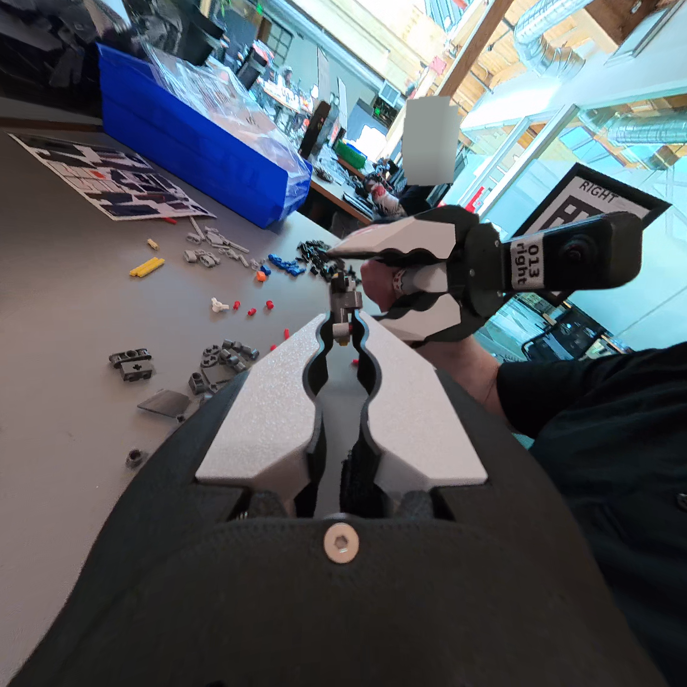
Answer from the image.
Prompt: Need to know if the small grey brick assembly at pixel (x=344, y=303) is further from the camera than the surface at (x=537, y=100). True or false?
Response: False

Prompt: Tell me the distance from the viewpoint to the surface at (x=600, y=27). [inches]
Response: Roughly 111.9 in

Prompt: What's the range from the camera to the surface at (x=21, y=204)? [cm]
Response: Roughly 25.2 cm

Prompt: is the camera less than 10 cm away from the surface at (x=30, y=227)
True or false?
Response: False

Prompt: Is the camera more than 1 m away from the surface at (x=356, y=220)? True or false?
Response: True

